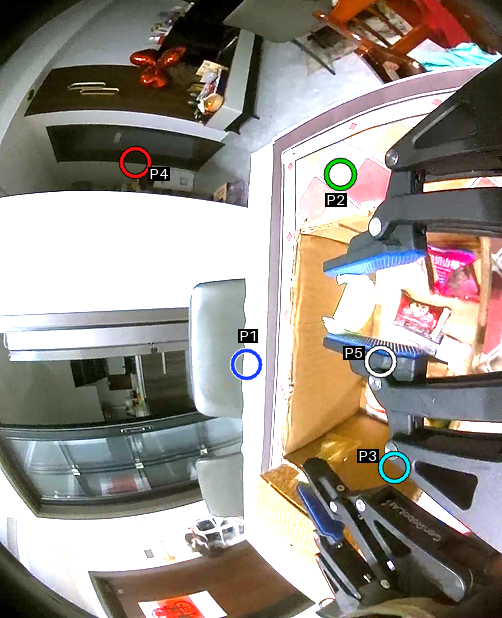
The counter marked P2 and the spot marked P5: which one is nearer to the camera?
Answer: the spot marked P5
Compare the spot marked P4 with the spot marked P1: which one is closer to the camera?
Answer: the spot marked P1
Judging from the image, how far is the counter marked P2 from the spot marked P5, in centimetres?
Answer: roughly 33.6 centimeters
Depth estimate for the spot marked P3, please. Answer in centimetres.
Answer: roughly 17.6 centimeters
